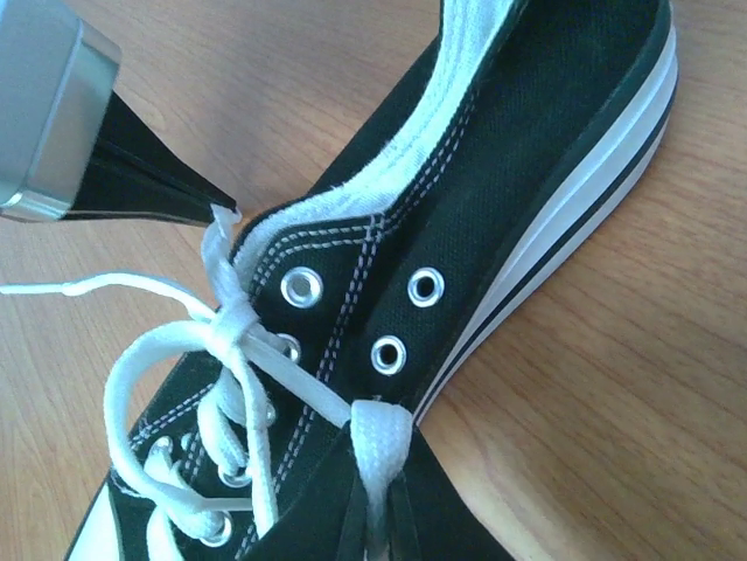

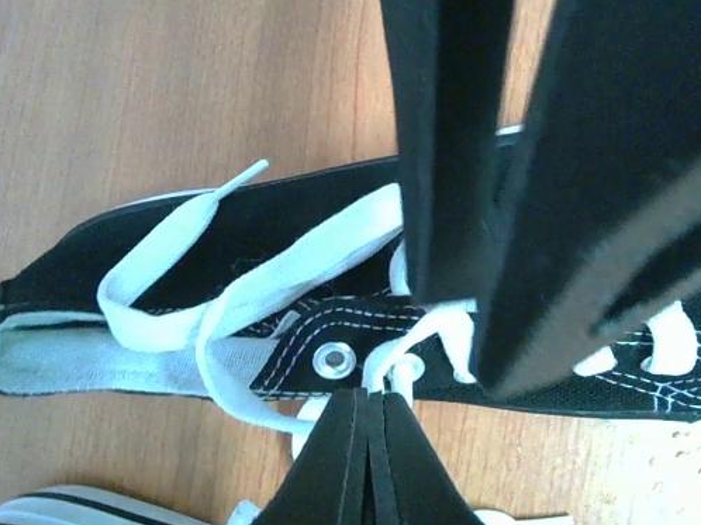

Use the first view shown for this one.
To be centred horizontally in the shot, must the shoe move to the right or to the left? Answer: left
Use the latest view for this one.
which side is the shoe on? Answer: left
